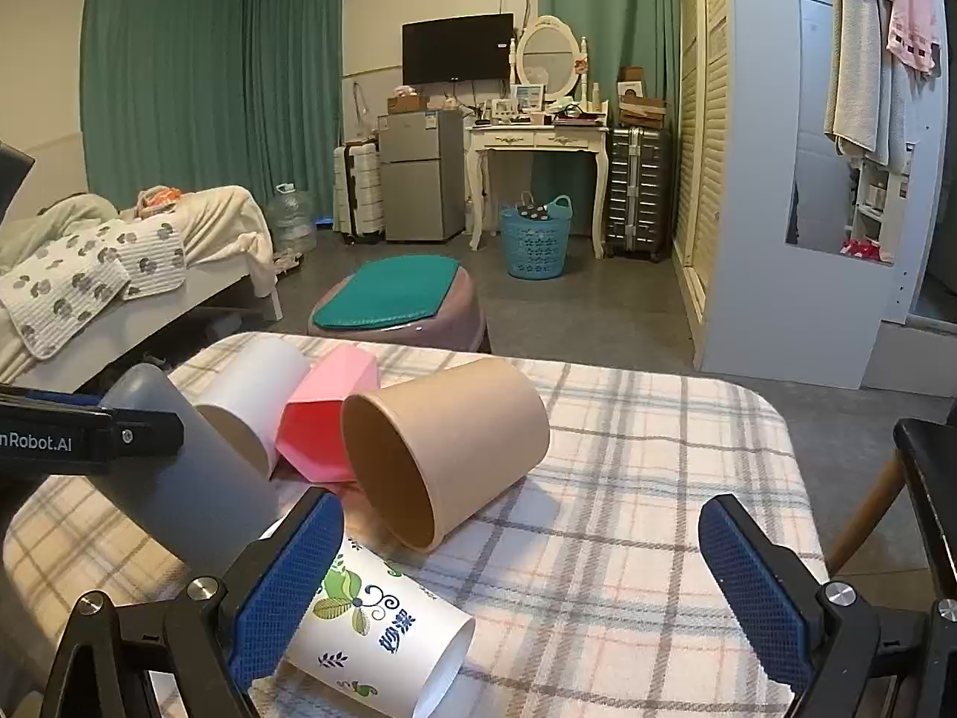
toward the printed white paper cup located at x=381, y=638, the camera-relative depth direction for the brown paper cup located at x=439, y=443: closer
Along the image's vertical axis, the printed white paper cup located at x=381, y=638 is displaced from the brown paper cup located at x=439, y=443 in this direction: down.
